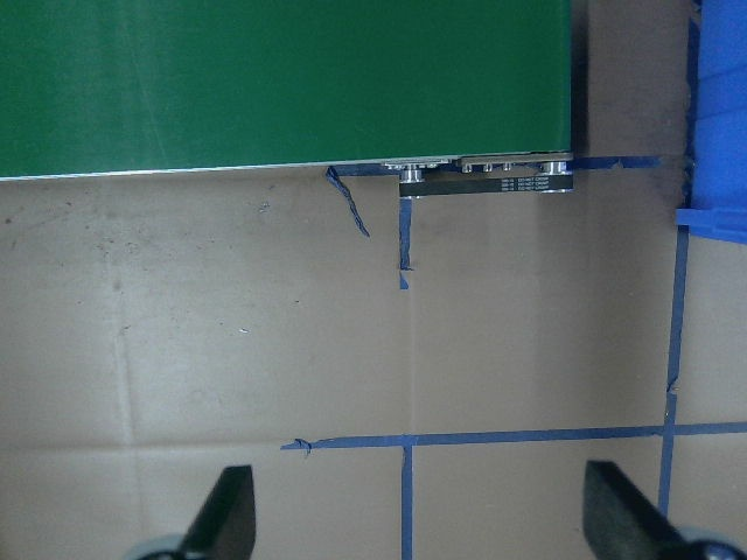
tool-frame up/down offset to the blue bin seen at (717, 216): 3.1 in up.
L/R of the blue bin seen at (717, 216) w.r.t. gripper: Right.
